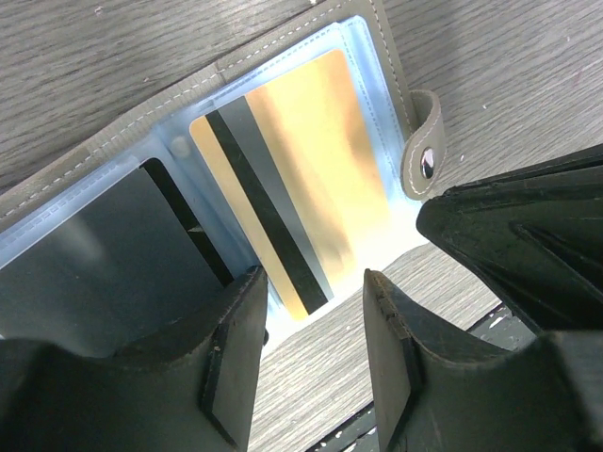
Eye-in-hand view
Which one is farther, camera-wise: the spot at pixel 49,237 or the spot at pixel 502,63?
the spot at pixel 502,63
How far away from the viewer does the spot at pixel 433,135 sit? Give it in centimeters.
about 12.8cm
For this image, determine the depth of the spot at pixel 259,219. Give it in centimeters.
about 13.4cm
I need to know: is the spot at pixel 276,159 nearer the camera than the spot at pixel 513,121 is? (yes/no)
yes
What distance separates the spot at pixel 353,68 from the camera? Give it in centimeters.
about 13.1cm
